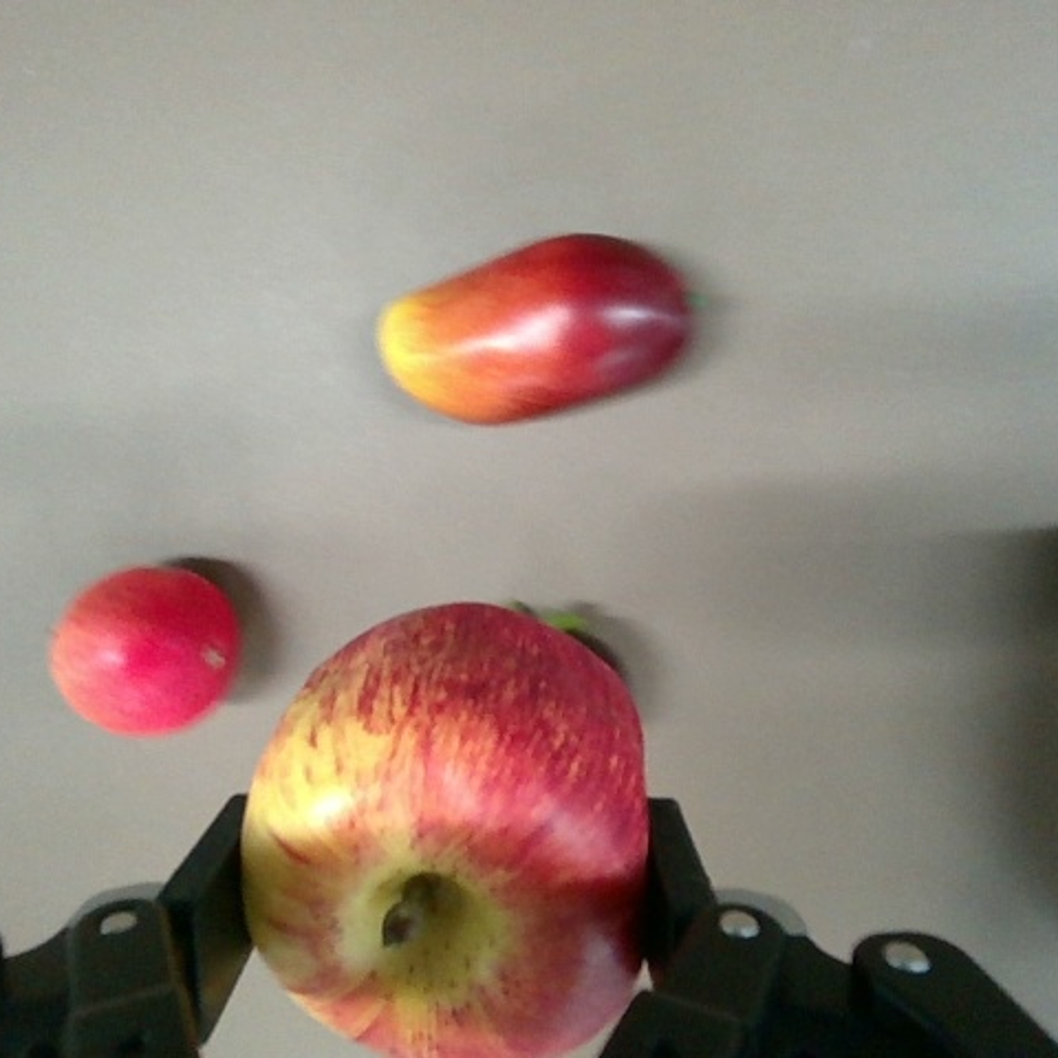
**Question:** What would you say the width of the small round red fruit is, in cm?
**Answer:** 8.1

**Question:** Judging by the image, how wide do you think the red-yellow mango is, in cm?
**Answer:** 6.1

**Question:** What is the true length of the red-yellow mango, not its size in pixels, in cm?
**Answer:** 11.6

